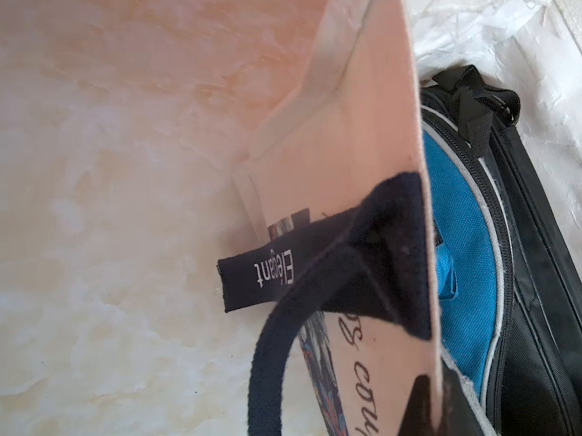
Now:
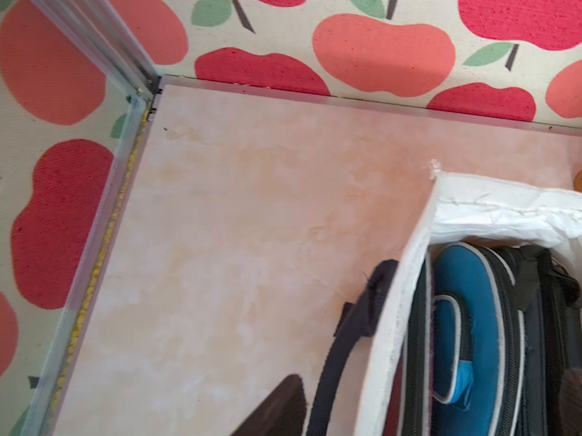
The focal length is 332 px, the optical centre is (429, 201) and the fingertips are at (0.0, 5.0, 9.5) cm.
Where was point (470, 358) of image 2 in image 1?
[441, 240]
